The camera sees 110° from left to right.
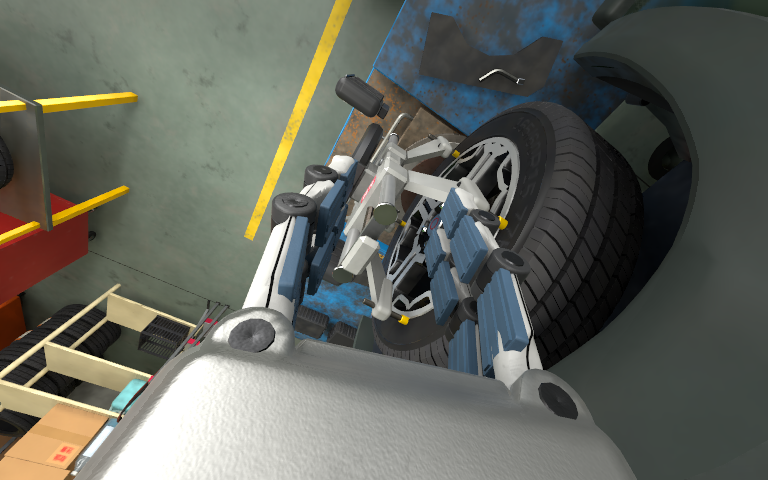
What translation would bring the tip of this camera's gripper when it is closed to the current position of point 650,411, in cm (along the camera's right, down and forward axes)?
(15.8, 11.3, 1.6)

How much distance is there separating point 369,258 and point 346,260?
0.031 m

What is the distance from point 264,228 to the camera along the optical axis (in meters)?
2.082

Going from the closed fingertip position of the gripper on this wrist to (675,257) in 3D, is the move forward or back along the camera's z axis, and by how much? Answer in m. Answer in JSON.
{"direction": "forward", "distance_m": 0.037}

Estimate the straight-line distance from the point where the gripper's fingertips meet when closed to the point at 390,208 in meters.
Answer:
0.188

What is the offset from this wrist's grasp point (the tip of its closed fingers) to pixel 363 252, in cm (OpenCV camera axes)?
(-3.1, 2.4, 19.1)

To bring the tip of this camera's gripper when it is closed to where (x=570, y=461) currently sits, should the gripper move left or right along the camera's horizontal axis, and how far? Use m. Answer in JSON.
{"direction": "right", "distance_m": 0.026}

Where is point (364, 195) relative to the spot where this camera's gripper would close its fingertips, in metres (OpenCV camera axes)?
(-0.040, -0.072, 0.334)

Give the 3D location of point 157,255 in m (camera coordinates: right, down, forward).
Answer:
(-1.924, 0.132, 2.286)

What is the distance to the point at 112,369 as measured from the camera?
210.8 cm

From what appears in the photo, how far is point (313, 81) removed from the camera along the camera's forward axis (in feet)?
5.029

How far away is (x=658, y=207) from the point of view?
53.2 cm

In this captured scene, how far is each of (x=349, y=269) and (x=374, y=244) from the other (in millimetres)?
51

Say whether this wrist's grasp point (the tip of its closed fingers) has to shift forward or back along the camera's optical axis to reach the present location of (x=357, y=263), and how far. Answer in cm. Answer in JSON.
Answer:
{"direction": "forward", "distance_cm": 20.0}

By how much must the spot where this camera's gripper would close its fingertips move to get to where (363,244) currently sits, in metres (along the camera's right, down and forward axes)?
(-0.030, 0.014, 0.184)

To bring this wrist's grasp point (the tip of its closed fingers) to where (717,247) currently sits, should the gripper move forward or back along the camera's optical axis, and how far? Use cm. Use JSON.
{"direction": "forward", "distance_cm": 2.0}

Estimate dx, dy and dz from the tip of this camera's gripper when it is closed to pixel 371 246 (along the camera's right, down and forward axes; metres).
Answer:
(-0.021, 0.016, 0.186)

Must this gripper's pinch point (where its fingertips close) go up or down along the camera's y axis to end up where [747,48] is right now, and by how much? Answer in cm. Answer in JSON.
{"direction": "up", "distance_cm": 14.6}

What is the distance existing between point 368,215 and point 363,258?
11.1 centimetres

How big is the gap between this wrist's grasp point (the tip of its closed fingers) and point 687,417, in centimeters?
19.8
